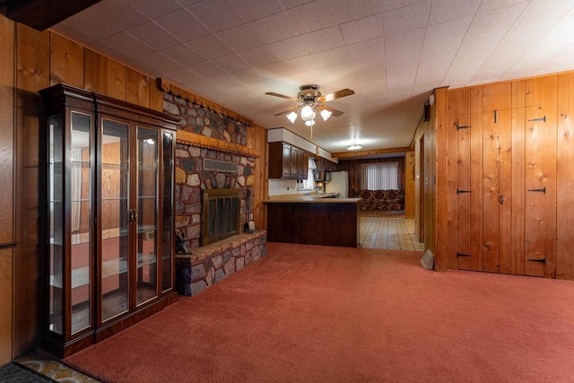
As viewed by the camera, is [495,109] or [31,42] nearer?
[31,42]

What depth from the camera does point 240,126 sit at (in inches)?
177

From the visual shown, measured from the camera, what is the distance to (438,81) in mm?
3068

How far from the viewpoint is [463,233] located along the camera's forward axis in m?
3.36

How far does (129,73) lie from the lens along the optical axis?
2.59 meters

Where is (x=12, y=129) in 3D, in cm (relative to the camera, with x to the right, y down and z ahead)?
(-188, -42, 173)

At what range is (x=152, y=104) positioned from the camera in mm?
2826

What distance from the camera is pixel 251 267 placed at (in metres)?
3.68

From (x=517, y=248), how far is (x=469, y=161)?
122 centimetres

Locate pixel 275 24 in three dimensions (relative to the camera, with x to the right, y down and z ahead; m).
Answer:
(-0.09, -1.29, 1.95)

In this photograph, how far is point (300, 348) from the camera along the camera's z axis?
181cm

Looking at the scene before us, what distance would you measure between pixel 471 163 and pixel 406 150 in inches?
207

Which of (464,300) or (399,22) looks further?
(464,300)

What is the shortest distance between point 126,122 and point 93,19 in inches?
29.2

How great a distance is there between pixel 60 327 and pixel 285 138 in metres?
4.62

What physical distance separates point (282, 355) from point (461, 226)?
293 centimetres

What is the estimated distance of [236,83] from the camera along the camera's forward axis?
3098 mm

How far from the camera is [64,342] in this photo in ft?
5.66

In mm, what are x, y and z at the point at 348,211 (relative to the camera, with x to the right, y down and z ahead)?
(1190, 382, 4910)

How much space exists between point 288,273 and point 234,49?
2685 millimetres

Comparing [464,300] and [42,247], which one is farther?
[464,300]

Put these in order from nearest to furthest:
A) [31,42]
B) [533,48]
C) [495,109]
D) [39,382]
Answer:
[39,382]
[31,42]
[533,48]
[495,109]

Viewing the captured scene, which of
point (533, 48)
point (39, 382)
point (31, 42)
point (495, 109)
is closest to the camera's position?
point (39, 382)
